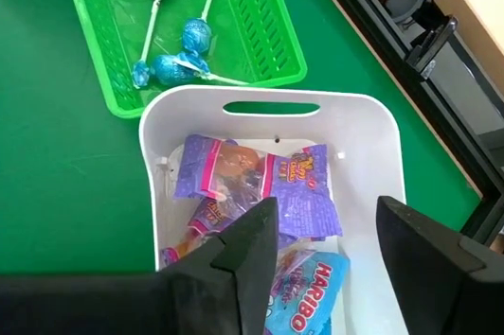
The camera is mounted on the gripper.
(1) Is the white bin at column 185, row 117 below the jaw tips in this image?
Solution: No
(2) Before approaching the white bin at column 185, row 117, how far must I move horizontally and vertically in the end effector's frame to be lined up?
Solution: 7.3cm to the left, then 2.0cm up
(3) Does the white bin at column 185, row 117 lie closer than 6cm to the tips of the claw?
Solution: No
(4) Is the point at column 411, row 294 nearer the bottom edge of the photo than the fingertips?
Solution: Yes
